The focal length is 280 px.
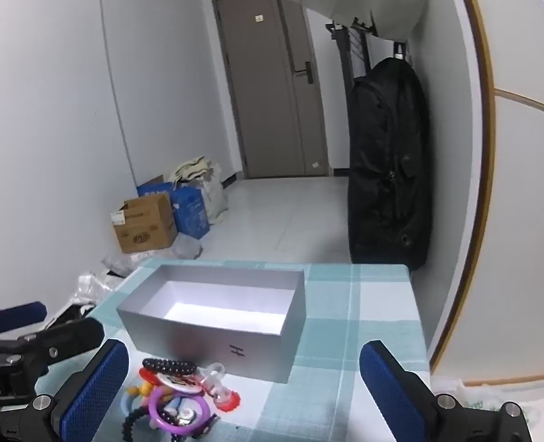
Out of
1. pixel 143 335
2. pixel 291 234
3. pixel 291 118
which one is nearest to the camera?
pixel 143 335

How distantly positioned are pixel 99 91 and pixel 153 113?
45.3 centimetres

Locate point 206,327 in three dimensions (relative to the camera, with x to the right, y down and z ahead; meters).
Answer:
(-0.054, 0.088, 0.212)

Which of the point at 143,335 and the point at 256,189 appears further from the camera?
the point at 256,189

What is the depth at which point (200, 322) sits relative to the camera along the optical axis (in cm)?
30.9

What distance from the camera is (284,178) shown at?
104.80 inches

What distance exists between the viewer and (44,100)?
793 mm

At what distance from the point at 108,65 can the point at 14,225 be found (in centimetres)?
96.1

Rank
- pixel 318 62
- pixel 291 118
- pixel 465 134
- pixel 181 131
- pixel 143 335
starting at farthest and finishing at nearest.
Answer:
pixel 291 118 → pixel 318 62 → pixel 181 131 → pixel 465 134 → pixel 143 335

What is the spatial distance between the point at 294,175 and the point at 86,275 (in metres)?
2.066

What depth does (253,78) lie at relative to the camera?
235.5 cm

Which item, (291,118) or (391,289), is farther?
(291,118)

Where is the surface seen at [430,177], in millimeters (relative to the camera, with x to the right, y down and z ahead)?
(302, -92, 462)

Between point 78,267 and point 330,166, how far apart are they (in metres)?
2.192

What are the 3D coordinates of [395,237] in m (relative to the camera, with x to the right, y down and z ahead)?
(0.226, 0.023, 0.471)

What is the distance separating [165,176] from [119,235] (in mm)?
612

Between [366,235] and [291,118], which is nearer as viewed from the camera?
[366,235]

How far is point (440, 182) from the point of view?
1.379ft

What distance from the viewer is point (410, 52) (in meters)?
0.439

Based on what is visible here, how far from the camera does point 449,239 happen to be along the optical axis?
0.381 m

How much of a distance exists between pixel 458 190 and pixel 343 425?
34.5cm

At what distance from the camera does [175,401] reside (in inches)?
7.77

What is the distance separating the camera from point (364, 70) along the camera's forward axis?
126.4cm
